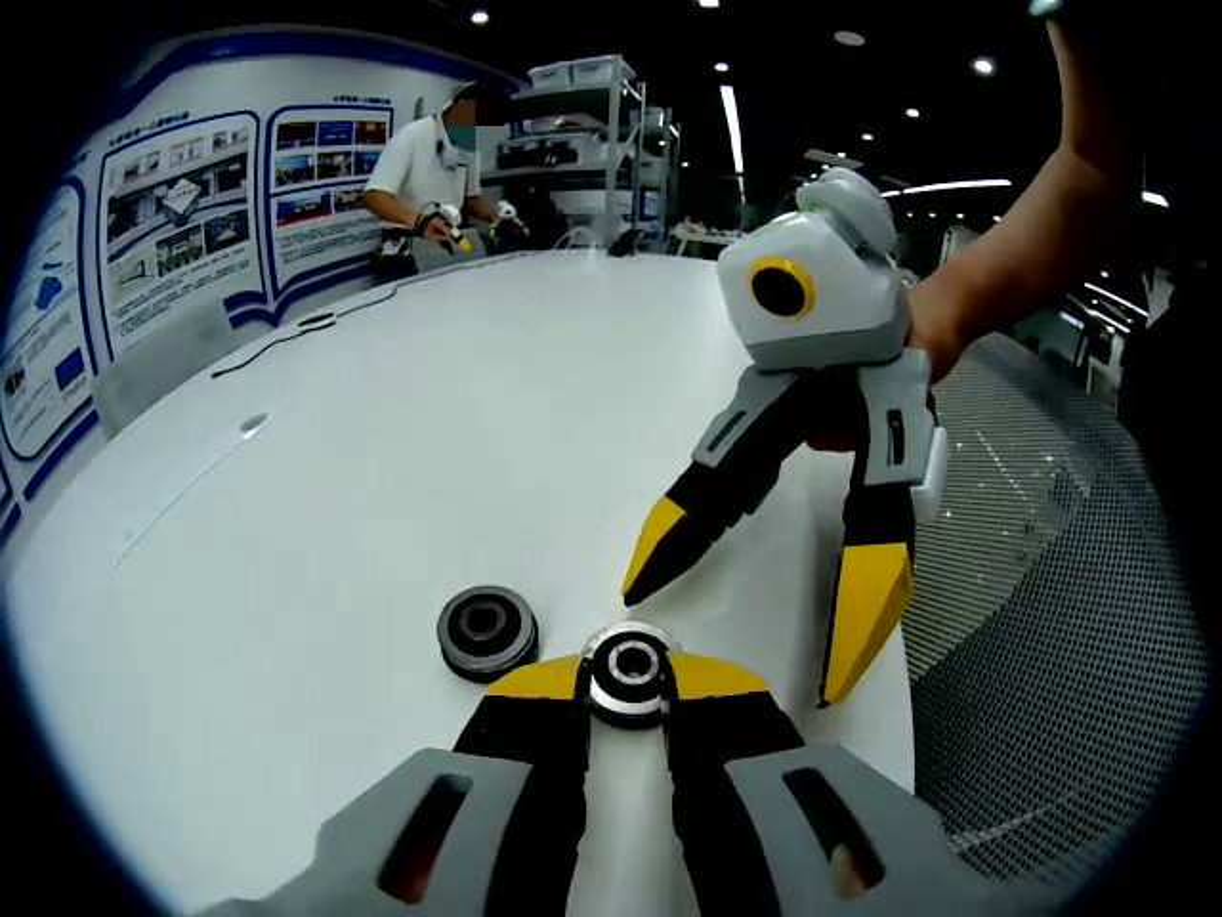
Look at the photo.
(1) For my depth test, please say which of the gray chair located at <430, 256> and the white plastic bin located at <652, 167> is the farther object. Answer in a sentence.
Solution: The white plastic bin is more distant.
